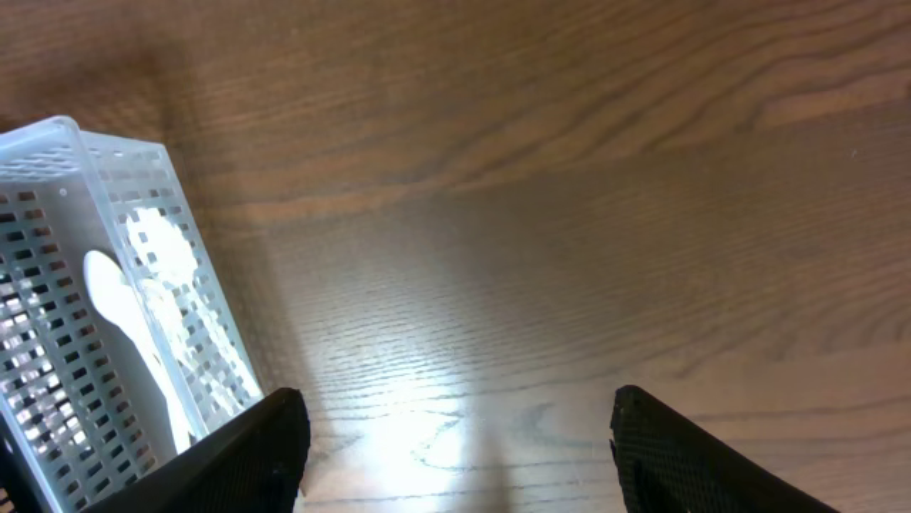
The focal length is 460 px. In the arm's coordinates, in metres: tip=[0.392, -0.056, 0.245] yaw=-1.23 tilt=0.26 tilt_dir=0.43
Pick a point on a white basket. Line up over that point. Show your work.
White basket: pixel (90, 185)
Spot straight below the gripper: (461, 244)
Offset right in the image ≈ -0.210 m
Offset up in the image ≈ 0.044 m
Image right, in the arm's axes = (cos(yaw), sin(yaw)) = (cos(-1.23), sin(-1.23)) = (0.334, -0.942)
Image up, in the arm's axes = (-sin(yaw), cos(yaw)) = (0.942, 0.334)
Move = offset right · image right + offset up · image up = -0.210 · (0.334, -0.942) + 0.044 · (0.942, 0.334) = (-0.029, 0.213) m
Target = tip + move = (0.392, -0.056) + (-0.029, 0.213) = (0.363, 0.157) m
Distance to move = √((-0.029)² + 0.213²) = 0.215 m
Lined up to begin with (within 0.02 m)? 0.215 ≥ 0.02, so no
